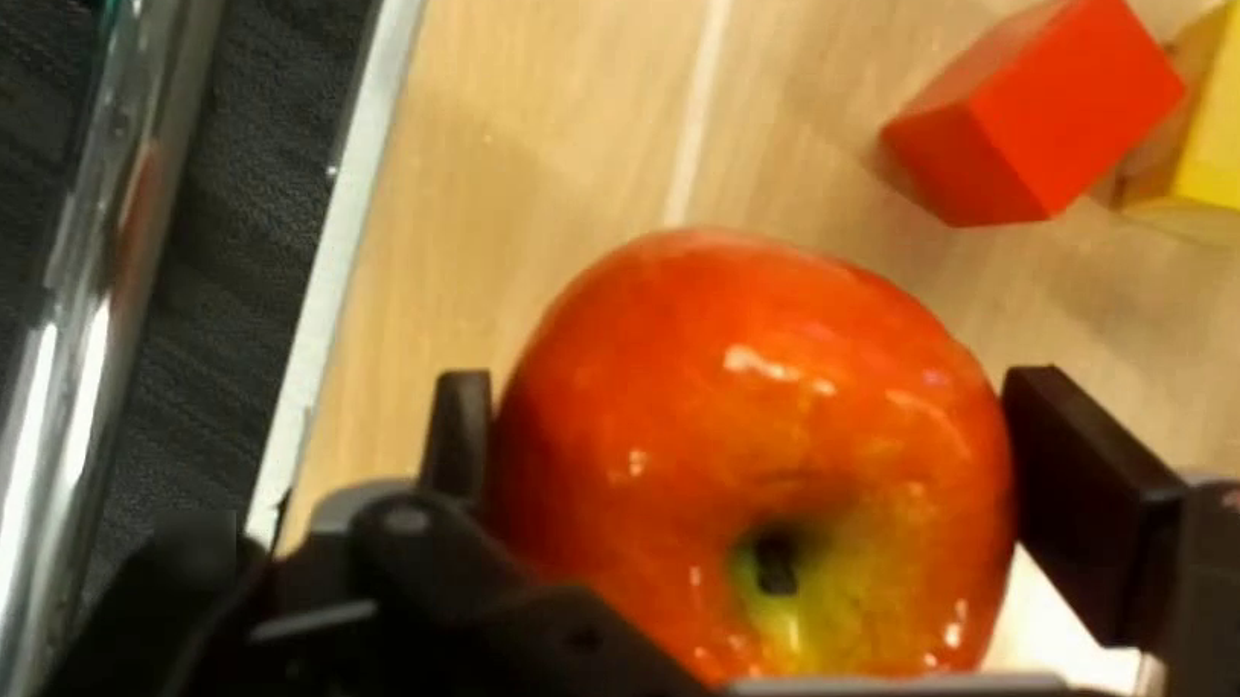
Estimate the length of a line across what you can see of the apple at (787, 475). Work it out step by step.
Actual size ≈ 6.9 cm
Edge pixels: (504, 391), (1012, 542)
Apparent size = √((1012 − 504)² + (542 − 391)²) = 530 px
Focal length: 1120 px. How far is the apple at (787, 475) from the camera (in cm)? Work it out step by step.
Distance = focal length × actual size / apparent size = 1120 × 6.9 / 530 = 14.6 cm
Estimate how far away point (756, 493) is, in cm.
13.6
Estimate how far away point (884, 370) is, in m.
0.139
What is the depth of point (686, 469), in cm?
13.4
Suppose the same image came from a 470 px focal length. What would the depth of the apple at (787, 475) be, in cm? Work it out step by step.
Distance = focal length × actual size / apparent size = 470 × 6.9 / 530 = 6.1 cm
